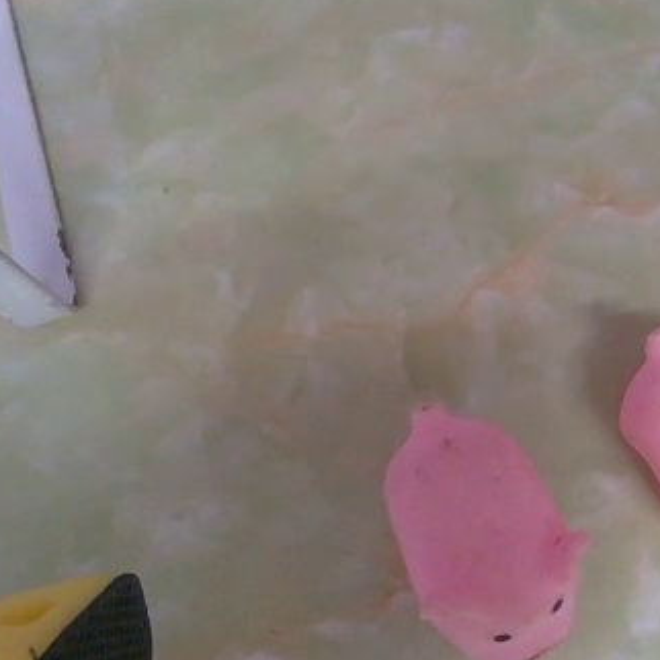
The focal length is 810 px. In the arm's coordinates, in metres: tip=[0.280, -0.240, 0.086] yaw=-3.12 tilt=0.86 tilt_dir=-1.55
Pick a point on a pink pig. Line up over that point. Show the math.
Pink pig: pixel (490, 550)
Where the gripper would land: (416, 579)
Error right in the picture ≈ 0.013 m
Error up in the picture ≈ 0.006 m
Picture right, in the arm's axes = (cos(yaw), sin(yaw)) = (cos(-3.12), sin(-3.12)) = (-1.000, -0.022)
Picture up, in the arm's axes = (-sin(yaw), cos(yaw)) = (0.022, -1.000)
Move = error right × picture right + error up × picture up = 0.013 × (-1.000, -0.022) + 0.006 × (0.022, -1.000) = (-0.013, -0.006) m
Target = tip + move = (0.280, -0.240) + (-0.013, -0.006) = (0.267, -0.246) m
Length of the move = √((-0.013)² + (-0.006)²) = 0.014 m
Lined up to begin with (within 0.02 m)? 0.014 < 0.02, so yes
